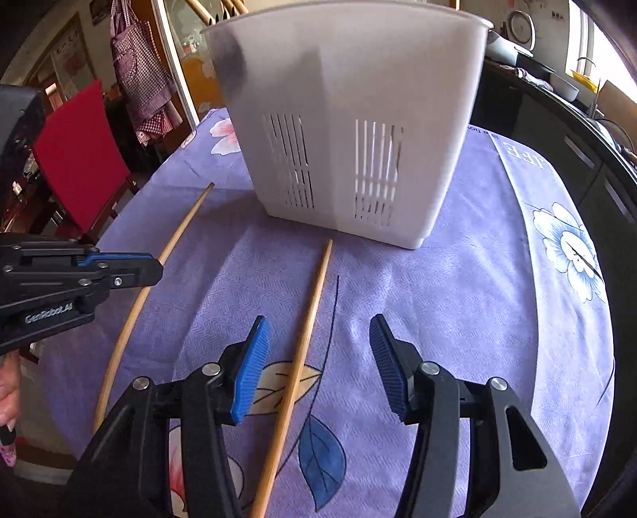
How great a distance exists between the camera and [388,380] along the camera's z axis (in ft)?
0.278

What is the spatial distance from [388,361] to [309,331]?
0.212 ft

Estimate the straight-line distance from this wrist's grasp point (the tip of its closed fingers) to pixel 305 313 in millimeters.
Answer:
25

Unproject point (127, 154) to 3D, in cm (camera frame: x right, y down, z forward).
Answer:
(-177.2, -101.9, 161.9)

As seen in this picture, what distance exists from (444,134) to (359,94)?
0.140 feet

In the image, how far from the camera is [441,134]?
0.090 m

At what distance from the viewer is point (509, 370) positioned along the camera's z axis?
0.113m

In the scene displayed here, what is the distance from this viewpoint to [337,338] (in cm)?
14.2

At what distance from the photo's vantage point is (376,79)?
8.0 cm

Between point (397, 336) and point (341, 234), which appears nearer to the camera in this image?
point (397, 336)

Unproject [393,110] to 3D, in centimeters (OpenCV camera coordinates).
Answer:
(3.5, -6.8, 9.0)

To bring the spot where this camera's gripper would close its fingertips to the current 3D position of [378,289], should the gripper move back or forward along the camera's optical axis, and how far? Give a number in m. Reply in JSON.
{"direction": "forward", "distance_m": 0.028}

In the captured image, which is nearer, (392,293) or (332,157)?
(332,157)

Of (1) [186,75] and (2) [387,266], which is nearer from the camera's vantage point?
(2) [387,266]

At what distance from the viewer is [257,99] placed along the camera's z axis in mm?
109

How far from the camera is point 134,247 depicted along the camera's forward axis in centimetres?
20.5

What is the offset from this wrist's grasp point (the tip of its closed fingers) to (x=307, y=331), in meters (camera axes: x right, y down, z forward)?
(-0.006, 0.004, 0.014)

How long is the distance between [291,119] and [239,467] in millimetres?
198

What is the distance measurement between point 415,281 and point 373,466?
122 mm

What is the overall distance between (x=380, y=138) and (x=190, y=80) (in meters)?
1.231

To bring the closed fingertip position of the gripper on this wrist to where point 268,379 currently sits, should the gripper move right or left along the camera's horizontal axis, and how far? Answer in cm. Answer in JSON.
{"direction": "left", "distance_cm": 3.0}

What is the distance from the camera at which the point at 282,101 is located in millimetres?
105

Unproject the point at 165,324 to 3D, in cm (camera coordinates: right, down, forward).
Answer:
(-11.3, 4.6, 15.5)

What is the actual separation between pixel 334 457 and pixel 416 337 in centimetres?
8.7

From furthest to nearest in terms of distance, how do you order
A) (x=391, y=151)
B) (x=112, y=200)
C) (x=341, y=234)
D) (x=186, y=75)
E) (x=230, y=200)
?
(x=112, y=200) → (x=186, y=75) → (x=230, y=200) → (x=341, y=234) → (x=391, y=151)

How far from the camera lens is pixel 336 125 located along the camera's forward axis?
0.356 ft

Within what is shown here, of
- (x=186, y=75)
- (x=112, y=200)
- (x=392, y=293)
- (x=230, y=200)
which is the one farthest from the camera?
(x=112, y=200)
